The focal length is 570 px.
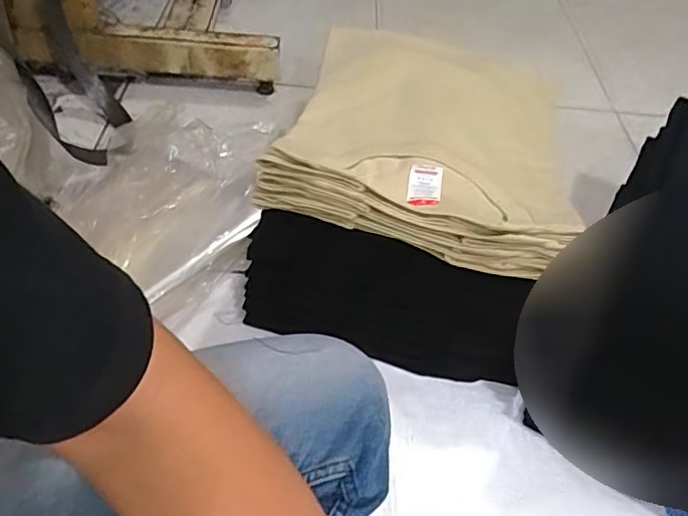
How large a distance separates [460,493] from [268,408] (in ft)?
0.723

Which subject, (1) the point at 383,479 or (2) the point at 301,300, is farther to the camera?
(2) the point at 301,300

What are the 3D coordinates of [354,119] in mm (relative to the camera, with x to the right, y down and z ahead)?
(10, -143, 596)

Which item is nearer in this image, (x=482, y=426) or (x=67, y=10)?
(x=482, y=426)

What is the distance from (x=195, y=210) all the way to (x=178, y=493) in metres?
0.418

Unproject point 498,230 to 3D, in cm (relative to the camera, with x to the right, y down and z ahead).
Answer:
(12.6, -2.3, 46.8)

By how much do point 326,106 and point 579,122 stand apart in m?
0.459

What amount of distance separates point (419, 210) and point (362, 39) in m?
0.285

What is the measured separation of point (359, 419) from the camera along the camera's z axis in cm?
41.2

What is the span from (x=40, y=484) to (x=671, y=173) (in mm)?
646

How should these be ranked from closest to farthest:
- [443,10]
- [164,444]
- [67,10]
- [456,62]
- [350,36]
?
[164,444] → [456,62] → [350,36] → [67,10] → [443,10]

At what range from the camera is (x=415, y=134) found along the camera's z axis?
1.833 feet

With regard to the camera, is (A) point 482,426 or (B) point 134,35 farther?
(B) point 134,35

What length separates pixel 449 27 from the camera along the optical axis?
1.188 m

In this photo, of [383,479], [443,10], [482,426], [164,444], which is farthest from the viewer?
[443,10]

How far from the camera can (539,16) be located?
110.3 centimetres

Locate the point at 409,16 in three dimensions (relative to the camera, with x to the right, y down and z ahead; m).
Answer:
(0.137, -0.507, 1.203)

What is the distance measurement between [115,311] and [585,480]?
1.483 ft

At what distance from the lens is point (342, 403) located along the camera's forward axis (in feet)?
1.358

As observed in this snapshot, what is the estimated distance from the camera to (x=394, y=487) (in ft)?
1.660

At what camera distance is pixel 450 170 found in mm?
540

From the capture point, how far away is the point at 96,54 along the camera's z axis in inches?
33.35

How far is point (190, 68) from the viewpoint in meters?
0.850
